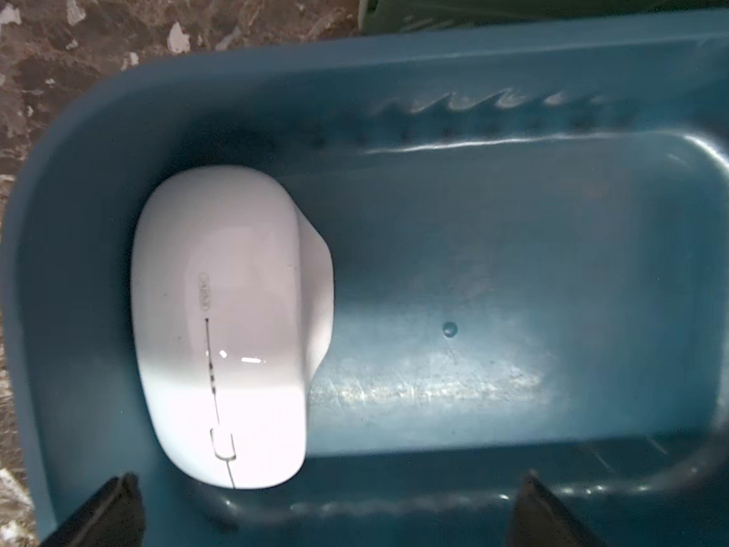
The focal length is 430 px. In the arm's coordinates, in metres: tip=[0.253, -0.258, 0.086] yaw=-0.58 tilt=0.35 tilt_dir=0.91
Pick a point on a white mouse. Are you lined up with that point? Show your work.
White mouse: pixel (230, 259)
Where the gripper would land: (317, 370)
Offset right in the picture ~ -0.027 m
Offset up in the picture ~ 0.046 m
Picture right, in the arm's axes = (cos(yaw), sin(yaw)) = (cos(-0.58), sin(-0.58)) = (0.836, -0.548)
Picture up, in the arm's axes = (-sin(yaw), cos(yaw)) = (0.548, 0.836)
Move = offset right * picture right + offset up * picture up = -0.027 * (0.836, -0.548) + 0.046 * (0.548, 0.836) = (0.003, 0.053) m
Goal = tip + move = (0.253, -0.258) + (0.003, 0.053) = (0.256, -0.205) m
Length of the move = sqrt(0.003**2 + 0.053**2) = 0.053 m
Lined up (within 0.02 m)? 0.053 >= 0.02, so no
